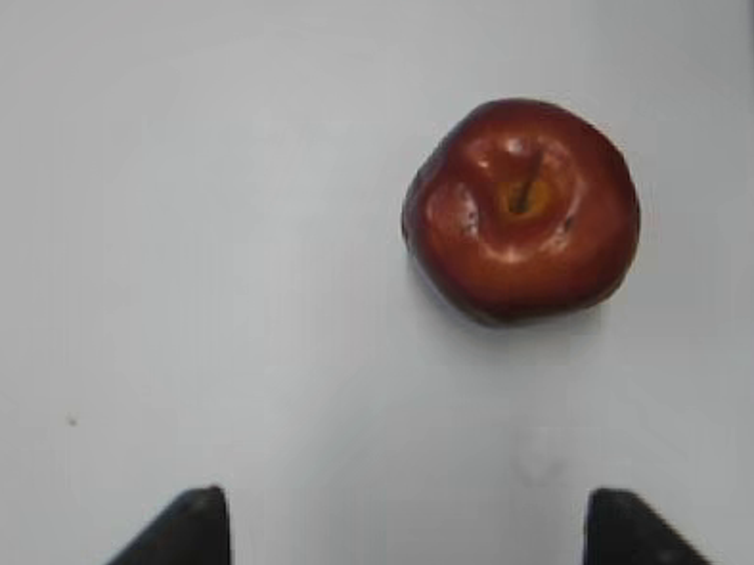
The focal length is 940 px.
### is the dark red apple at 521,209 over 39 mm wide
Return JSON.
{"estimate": true}

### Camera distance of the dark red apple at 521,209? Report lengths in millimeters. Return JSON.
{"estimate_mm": 298}

